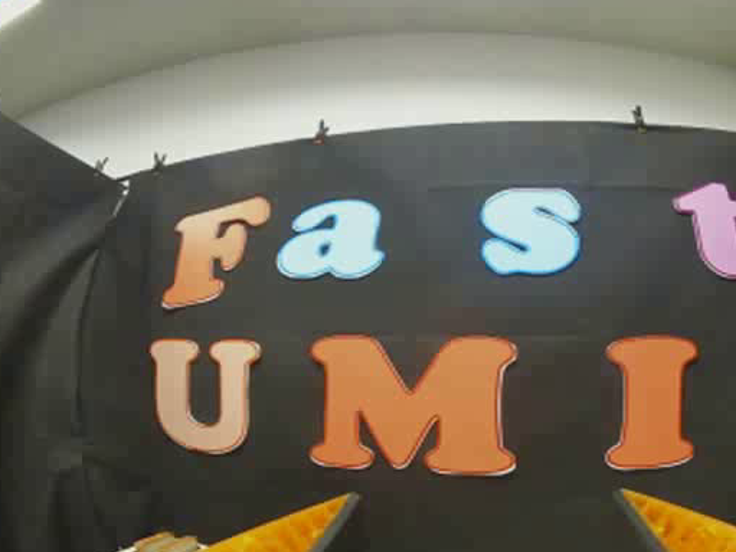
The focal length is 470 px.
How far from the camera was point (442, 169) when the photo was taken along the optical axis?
2.925ft

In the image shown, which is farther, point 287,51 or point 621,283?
point 287,51

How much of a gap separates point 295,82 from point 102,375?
126.7 cm

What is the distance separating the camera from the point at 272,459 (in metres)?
0.788

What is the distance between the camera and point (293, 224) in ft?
3.134

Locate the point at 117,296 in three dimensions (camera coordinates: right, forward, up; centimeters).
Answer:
(-61.3, 103.4, -3.3)

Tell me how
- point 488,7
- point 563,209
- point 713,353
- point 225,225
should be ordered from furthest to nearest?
point 488,7 → point 225,225 → point 563,209 → point 713,353

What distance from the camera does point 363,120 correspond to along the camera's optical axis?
1.486 metres

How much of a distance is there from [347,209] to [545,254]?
388 millimetres

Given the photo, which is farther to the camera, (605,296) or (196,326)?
(196,326)

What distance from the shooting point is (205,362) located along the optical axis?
2.976 ft

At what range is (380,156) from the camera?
3.125 feet

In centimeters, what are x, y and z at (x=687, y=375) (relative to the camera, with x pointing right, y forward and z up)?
(51.2, 61.9, -17.5)

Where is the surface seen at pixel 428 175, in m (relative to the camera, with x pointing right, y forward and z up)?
(0.110, 0.897, 0.226)

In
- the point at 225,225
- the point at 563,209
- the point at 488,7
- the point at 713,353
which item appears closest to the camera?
the point at 713,353

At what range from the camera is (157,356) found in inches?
37.53

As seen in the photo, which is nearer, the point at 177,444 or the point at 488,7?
the point at 177,444

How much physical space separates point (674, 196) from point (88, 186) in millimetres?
1331

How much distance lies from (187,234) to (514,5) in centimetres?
144.6

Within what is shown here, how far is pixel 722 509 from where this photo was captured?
512mm

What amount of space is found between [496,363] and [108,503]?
37.07 inches

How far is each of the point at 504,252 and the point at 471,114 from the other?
862 millimetres

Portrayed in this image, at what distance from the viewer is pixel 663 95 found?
1379mm
